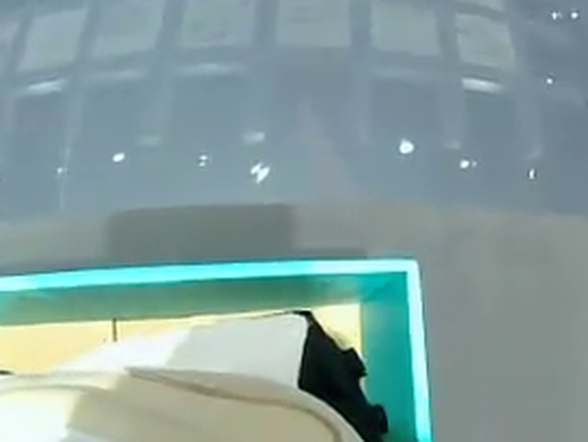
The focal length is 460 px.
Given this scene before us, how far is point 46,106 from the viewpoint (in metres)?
0.417

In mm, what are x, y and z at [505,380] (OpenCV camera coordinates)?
(196, 147, 377)

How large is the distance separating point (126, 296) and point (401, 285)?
0.568ft

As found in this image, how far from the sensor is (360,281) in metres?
0.273

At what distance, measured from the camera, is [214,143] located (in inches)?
16.38

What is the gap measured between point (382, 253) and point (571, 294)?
209 millimetres

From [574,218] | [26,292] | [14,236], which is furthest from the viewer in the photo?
[574,218]

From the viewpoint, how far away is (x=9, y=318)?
1.036ft

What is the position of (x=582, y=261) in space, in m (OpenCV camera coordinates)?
(0.302, 0.033, 0.414)

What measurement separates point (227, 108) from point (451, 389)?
1.091ft

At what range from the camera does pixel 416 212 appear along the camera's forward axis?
0.413m

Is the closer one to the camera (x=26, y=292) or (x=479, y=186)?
(x=26, y=292)

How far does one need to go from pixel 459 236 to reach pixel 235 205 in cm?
20.8

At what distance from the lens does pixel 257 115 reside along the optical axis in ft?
1.397

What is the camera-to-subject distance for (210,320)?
36.6 cm

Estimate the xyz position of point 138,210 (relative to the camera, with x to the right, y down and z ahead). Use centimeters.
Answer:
(-14.0, -1.4, 39.7)

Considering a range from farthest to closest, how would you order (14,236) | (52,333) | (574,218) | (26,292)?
(574,218), (14,236), (52,333), (26,292)

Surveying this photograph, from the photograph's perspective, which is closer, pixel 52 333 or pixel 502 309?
pixel 52 333

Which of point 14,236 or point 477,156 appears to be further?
point 477,156

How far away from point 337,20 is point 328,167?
176 millimetres

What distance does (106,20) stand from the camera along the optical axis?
1.479 ft

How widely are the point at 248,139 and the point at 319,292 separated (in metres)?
0.178

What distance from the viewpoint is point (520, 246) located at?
413mm
